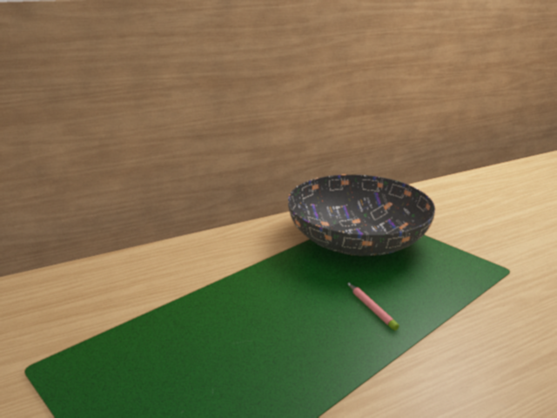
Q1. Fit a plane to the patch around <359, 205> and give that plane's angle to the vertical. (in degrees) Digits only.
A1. 55

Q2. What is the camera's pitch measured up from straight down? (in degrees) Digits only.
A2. 65

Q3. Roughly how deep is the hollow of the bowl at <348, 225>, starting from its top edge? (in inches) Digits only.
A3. 2.8

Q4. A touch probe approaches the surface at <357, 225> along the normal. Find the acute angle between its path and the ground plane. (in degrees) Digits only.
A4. 89

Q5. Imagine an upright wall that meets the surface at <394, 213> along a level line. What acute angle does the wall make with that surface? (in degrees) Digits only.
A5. 55

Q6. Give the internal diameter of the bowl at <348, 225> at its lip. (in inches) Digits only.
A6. 9.9

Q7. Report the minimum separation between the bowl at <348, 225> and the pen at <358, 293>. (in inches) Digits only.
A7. 2.2

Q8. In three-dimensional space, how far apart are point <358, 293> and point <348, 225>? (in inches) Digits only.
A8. 9.2

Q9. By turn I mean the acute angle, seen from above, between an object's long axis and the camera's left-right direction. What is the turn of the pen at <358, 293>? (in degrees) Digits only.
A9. 64

